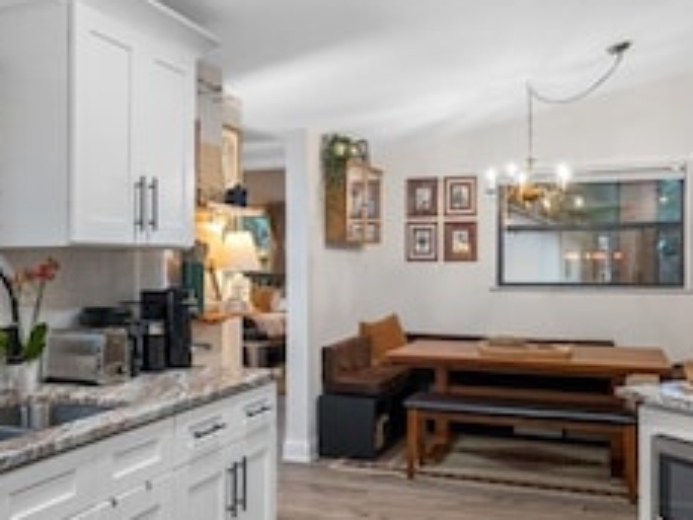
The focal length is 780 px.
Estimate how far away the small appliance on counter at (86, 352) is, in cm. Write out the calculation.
Opposite edges: (42, 357), (131, 357)
Actual size ≈ 32.9 cm
Apparent size = 131 − 42 = 89 px
Distance = focal length × actual size ÷ apparent size = 780 × 32.9 ÷ 89 = 288.3 cm
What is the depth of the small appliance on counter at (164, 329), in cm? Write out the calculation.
Opposite edges: (164, 287), (164, 369)
Actual size ≈ 34.1 cm
Apparent size = 369 − 287 = 82 px
Distance = focal length × actual size ÷ apparent size = 780 × 34.1 ÷ 82 = 324.4 cm
